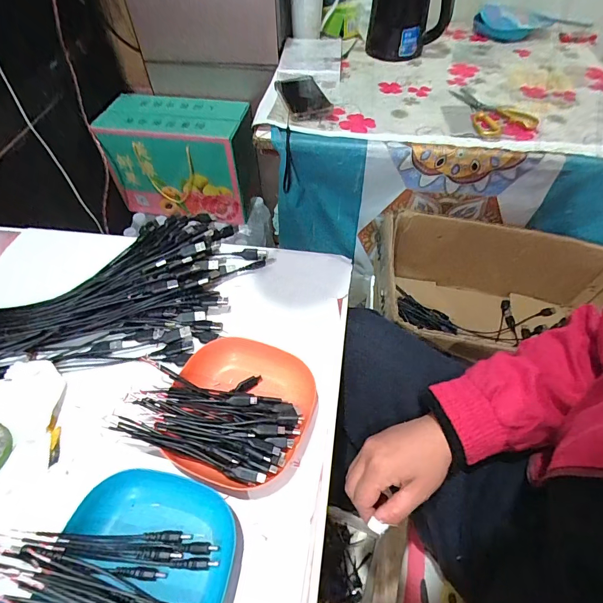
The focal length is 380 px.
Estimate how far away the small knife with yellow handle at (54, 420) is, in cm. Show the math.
Edge pixels: (64, 385), (55, 463)
Actual size ≈ 8.1 cm
Size in the image = √((64 - 55)² + (463 - 385)²) = 79 px
Depth = focal length × actual size / size in the image = 380 × 8.1 / 79 = 39.0 cm
